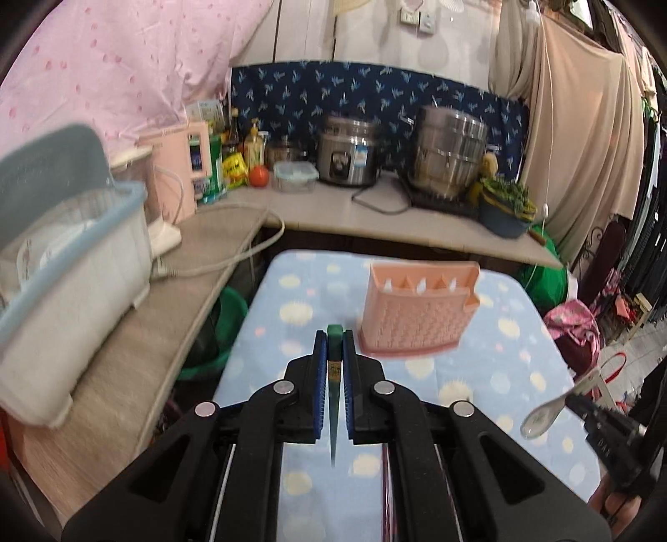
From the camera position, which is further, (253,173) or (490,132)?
(490,132)

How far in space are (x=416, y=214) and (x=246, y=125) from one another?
2.633 ft

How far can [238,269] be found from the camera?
0.73 m

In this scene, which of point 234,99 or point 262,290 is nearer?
point 262,290

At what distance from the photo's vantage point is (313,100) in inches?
37.74

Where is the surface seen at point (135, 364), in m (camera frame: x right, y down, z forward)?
(-0.273, 0.129, 0.255)

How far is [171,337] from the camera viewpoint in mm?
305

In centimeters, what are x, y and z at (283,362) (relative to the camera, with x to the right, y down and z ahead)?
(-8.0, 14.4, 37.6)

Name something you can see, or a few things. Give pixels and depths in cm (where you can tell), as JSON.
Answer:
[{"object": "pink perforated utensil basket", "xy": [417, 311], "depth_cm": 33.8}, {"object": "white dish rack", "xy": [70, 267]}, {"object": "white ceramic spoon", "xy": [542, 419]}, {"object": "green chopstick", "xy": [333, 400]}]

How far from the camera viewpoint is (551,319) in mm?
788

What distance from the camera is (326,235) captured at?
71.8cm

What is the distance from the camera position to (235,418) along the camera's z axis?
0.214 feet

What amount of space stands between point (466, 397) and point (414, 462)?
1.249ft

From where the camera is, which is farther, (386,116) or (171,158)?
(386,116)

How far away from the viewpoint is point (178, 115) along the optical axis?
25.97 inches

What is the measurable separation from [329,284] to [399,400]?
0.48 m

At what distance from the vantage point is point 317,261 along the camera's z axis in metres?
0.61

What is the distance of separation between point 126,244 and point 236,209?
404 millimetres
